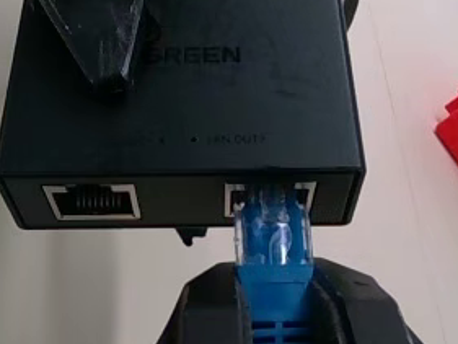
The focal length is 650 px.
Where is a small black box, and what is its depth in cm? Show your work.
Pixel: (242, 100)
Edge pixels: (7, 97), (353, 92)
Apparent span = sqrt((353 - 7)**2 + (97 - 92)**2) = 346 px
True span ~ 6.0 cm
Distance from the camera = focal length * true span / apparent span = 650 * 6.0 / 346 = 11.3 cm
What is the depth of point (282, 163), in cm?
10.3
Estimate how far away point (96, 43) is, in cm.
11.4
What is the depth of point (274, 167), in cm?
10.3
